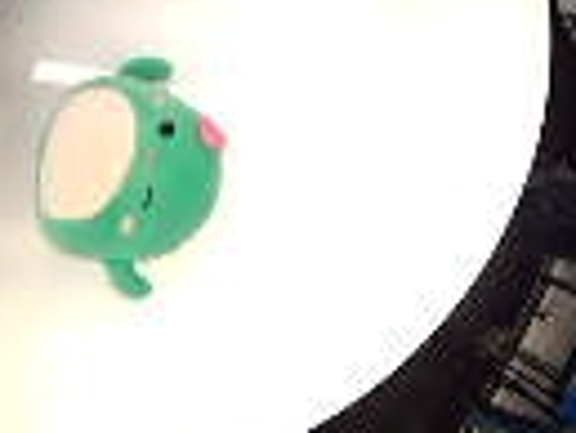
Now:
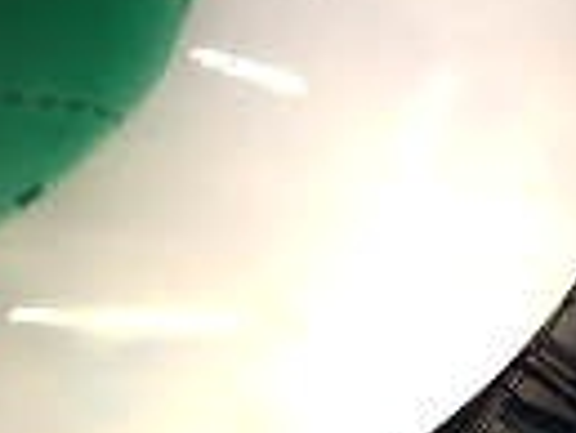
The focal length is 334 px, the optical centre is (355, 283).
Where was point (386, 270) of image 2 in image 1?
[316, 277]
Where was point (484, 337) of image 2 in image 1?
[393, 322]
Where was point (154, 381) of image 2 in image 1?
[194, 336]
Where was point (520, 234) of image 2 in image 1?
[406, 254]
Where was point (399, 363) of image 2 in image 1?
[332, 335]
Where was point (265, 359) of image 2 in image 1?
[253, 325]
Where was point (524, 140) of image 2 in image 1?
[398, 199]
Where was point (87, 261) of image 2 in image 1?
[169, 272]
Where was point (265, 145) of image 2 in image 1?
[251, 220]
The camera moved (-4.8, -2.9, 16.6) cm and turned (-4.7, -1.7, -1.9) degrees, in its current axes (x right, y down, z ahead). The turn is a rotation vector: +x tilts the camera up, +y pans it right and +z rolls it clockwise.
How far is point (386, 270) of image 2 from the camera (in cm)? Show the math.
Same point in image 1: (316, 277)
Lens distortion: small
Corrected for the turn = (316, 277) rotated by (4.7, 1.7, 1.9) degrees = (327, 248)
Disparity in x = 327 − 386 = -59 px
Pixels from centre = 327 − 355 = -28 px
Depth = (focal length × move right − pixels from centre × move ahead) ÷ disparity = (334 × (-4.8) − (-28) × 16.6) ÷ (-59) = (-1603.2 − (-464.8)) ÷ (-59) = -1138.4 ÷ (-59) = 19.3 cm
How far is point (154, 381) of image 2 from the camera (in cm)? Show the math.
Same point in image 1: (194, 336)
Lens distortion: too large to triangulate
Depth by eye ≈ 15.1 cm
